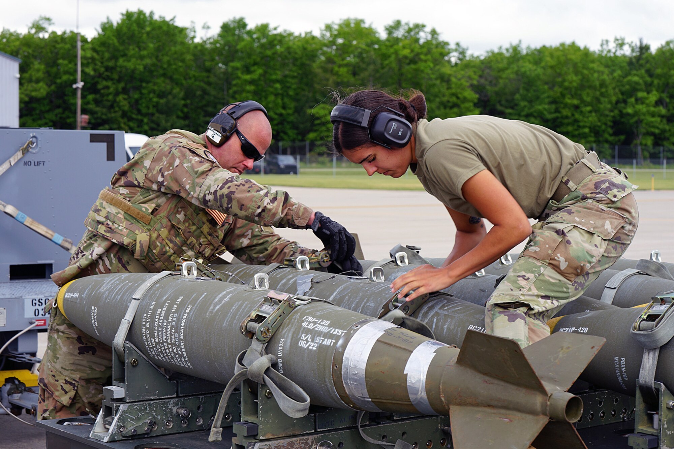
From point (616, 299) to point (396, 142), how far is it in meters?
1.73

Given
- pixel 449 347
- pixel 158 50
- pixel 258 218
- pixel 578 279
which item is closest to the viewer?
pixel 449 347

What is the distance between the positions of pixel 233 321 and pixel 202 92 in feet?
225

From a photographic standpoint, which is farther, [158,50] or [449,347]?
[158,50]

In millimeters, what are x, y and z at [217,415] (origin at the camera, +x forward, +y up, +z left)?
(3064, -767, 477)

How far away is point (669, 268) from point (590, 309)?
61.0 inches

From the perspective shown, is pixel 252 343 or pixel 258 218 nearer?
pixel 252 343

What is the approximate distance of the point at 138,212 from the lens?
13.9ft

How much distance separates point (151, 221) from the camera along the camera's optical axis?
4250 millimetres

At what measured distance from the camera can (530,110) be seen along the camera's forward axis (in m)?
68.8

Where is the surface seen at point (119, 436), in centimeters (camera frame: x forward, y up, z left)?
(333, -92, 95)

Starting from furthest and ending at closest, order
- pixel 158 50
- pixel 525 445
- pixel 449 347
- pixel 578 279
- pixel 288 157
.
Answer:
pixel 158 50
pixel 288 157
pixel 578 279
pixel 449 347
pixel 525 445

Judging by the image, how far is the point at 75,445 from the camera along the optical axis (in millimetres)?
3498

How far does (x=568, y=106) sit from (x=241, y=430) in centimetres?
6998

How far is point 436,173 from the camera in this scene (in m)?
3.10

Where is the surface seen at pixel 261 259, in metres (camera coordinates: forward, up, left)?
(5.00, -0.23, 0.50)

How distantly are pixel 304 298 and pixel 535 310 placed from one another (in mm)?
918

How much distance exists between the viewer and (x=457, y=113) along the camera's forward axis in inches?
2719

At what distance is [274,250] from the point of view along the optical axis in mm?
5012

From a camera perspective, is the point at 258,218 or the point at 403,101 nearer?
the point at 403,101

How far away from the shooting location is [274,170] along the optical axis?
50.7m

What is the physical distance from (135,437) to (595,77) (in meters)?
71.8

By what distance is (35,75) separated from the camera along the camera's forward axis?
61969 mm
